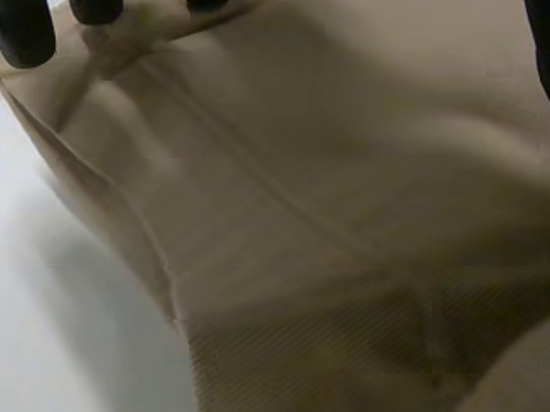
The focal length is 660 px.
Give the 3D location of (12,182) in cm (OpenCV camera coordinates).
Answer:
(-10.1, -0.9, 24.8)

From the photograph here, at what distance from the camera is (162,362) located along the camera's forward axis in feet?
0.469

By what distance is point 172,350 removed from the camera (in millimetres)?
144

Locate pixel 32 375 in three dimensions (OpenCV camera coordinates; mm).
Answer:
(-61, 43, 160)

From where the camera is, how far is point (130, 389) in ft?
0.465

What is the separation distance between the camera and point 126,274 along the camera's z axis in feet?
0.562

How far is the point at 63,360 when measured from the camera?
15.9cm

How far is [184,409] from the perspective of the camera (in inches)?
5.14

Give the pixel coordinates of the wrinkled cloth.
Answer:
(350, 273)

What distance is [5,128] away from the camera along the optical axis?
0.293 m

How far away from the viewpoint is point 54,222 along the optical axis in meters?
0.211
